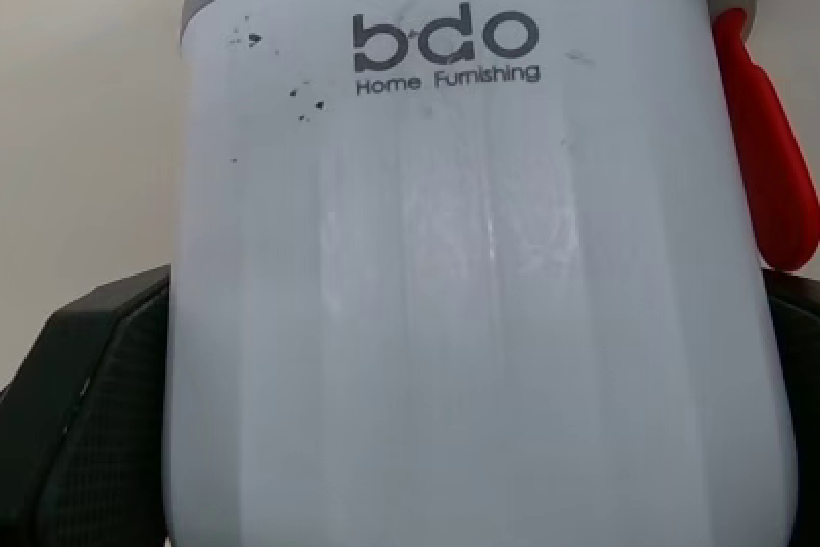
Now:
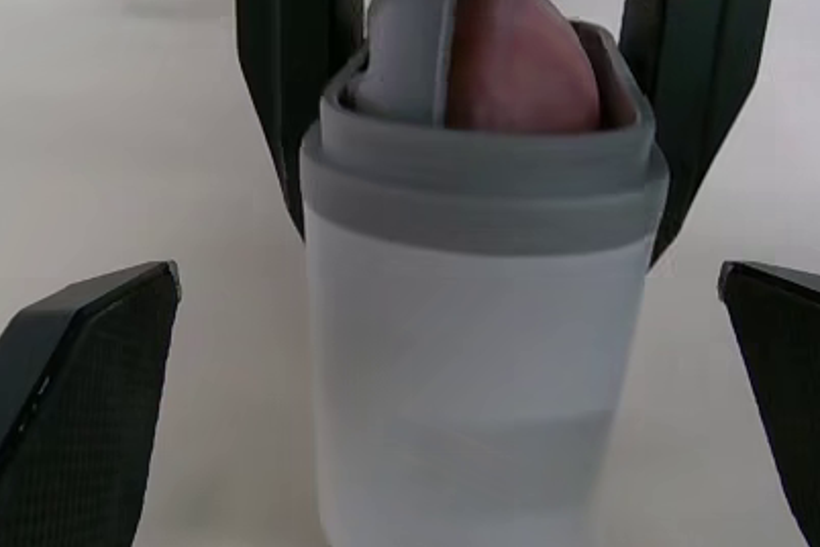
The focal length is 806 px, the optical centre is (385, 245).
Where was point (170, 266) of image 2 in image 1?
on the gripper
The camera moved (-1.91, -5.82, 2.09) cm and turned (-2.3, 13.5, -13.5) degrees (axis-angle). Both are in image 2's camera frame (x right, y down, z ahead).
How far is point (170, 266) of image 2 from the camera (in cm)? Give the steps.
Match in image 1: it moves with the camera, so can't triangulate
Depth by eye ≈ 9.5 cm
